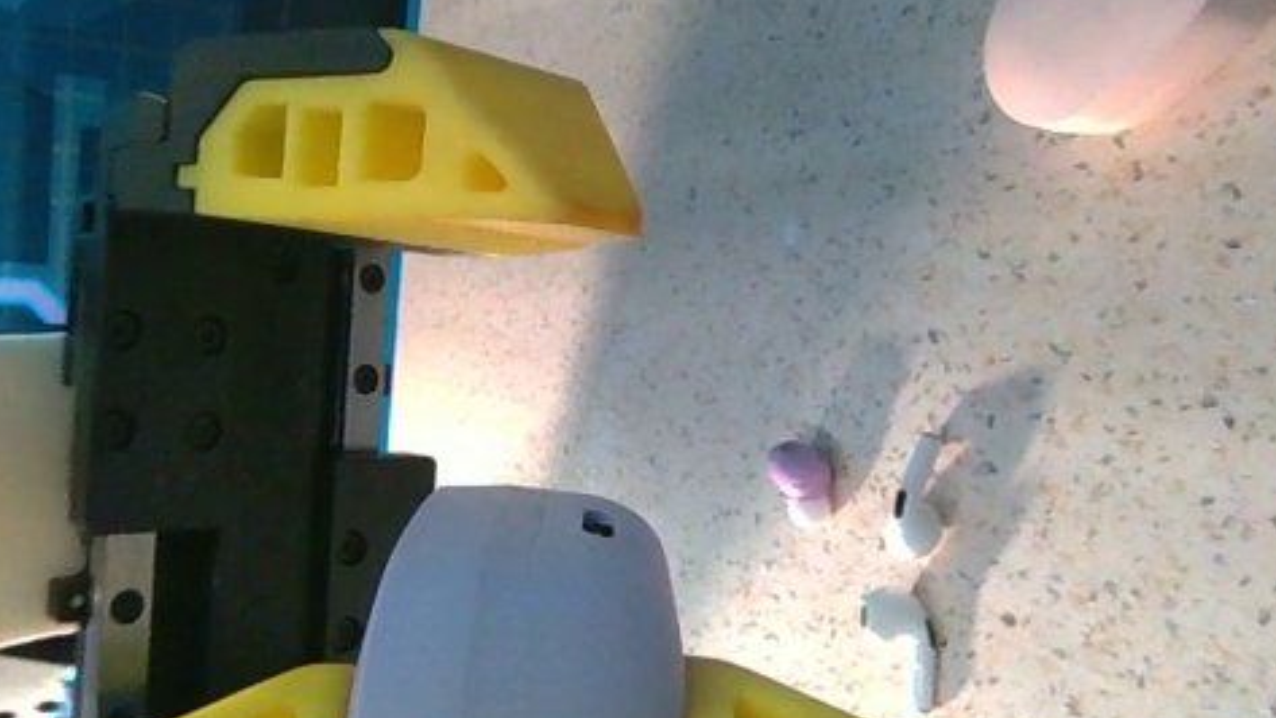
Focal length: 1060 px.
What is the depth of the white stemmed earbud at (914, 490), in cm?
27.5
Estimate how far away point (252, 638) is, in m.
0.18
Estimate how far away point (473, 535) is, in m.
0.09
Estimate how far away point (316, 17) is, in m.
0.80
